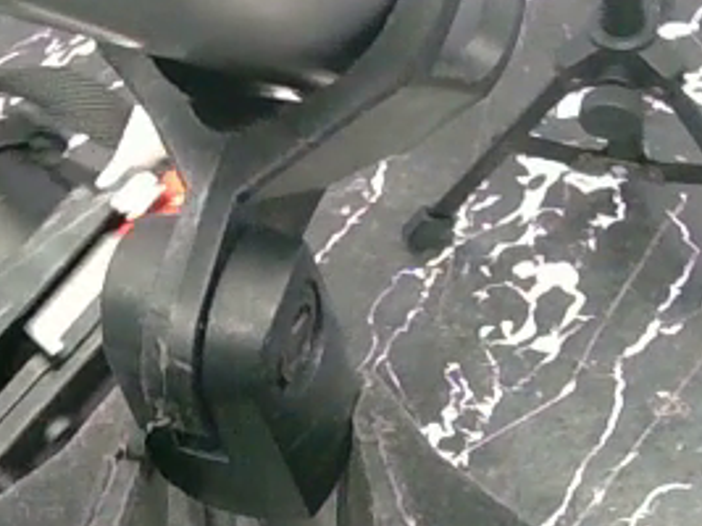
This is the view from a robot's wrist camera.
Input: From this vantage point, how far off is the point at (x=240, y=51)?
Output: 3.7 in
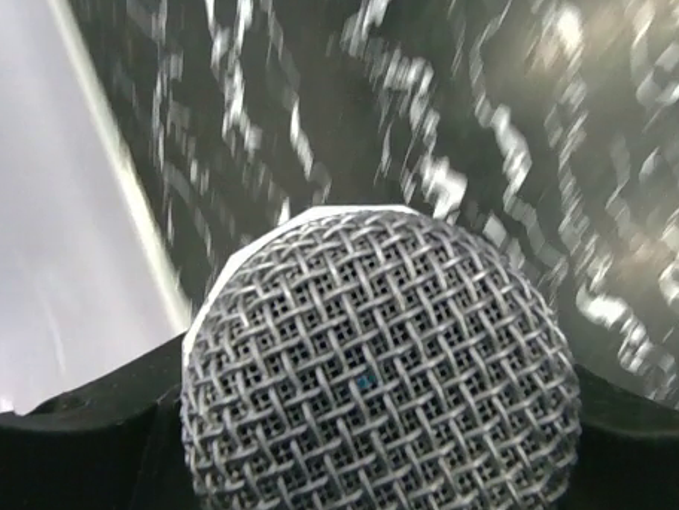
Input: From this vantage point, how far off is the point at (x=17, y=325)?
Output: 16.4 in
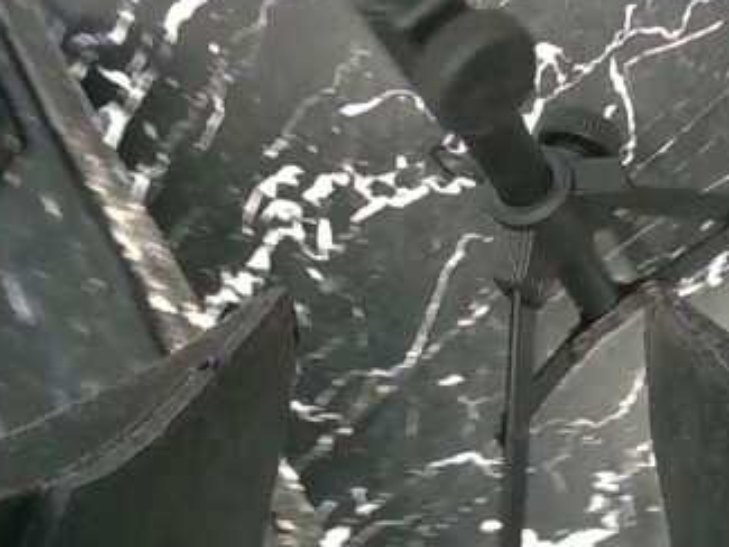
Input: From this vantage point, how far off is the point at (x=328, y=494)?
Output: 14.7 in
